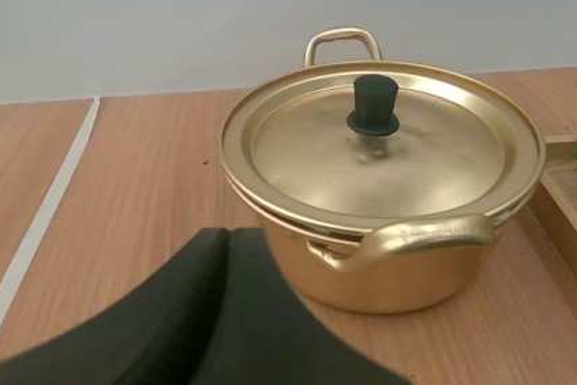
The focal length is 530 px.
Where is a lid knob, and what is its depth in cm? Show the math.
Pixel: (371, 119)
Endpoints: (373, 74), (373, 135)
Apparent size = 135 - 74 = 61 px
Physical size ~ 3.2 cm
Distance from the camera = focal length * physical size / apparent size = 530 * 3.2 / 61 = 27.8 cm
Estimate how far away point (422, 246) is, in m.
0.189
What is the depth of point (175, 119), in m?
0.451
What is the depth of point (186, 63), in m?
0.483
